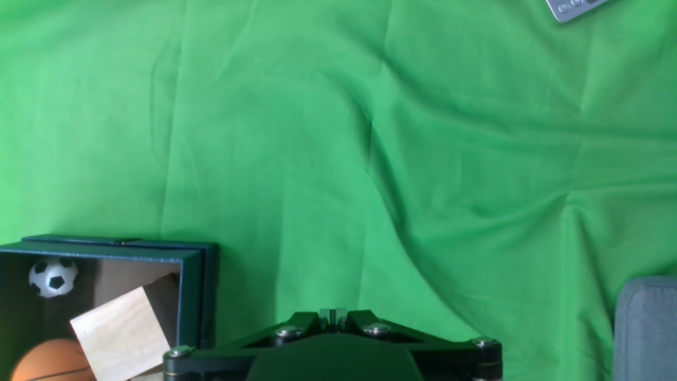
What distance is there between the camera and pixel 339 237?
16.64 inches

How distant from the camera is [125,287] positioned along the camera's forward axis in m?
0.419

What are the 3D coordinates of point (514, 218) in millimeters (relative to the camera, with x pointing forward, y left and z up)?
(420, -152, -28)

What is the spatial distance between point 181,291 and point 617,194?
37.0cm

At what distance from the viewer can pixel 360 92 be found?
0.422 metres

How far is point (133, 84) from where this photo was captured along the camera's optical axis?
42.3 centimetres

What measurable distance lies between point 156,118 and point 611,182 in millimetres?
404

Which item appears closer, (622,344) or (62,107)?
(622,344)

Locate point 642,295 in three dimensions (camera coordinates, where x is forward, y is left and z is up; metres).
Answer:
(0.380, -0.238, -0.087)

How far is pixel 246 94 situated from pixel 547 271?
306mm

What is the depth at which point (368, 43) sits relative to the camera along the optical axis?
1.388 feet

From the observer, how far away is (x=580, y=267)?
1.361 ft

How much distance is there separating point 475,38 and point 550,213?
0.547ft

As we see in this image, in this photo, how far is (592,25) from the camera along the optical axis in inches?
16.66

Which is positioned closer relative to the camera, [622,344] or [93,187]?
[622,344]

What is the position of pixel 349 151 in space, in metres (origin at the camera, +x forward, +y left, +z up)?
(0.422, -0.007, 0.030)

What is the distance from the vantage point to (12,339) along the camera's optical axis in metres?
0.374

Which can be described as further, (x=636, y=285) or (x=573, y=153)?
(x=573, y=153)

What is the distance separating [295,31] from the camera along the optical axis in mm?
424

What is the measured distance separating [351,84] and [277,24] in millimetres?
84

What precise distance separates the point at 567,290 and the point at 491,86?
190mm
